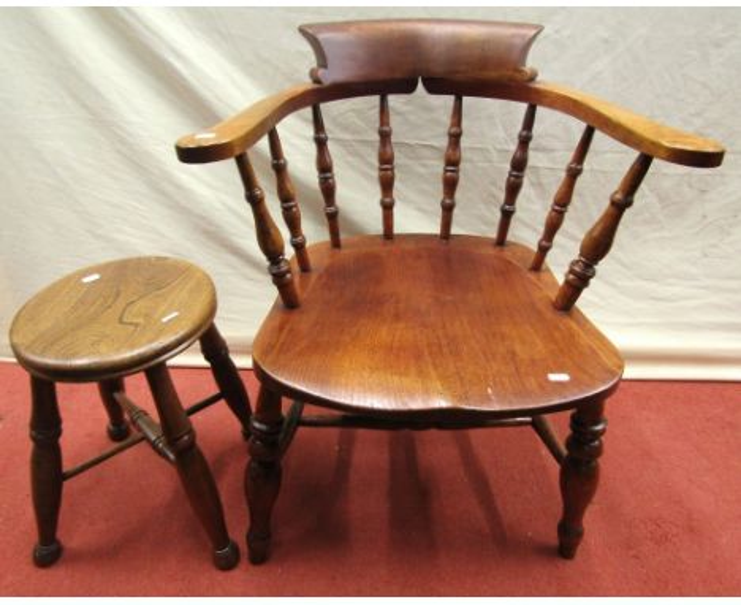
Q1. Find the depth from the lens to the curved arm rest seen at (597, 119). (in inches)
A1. 34.9 inches

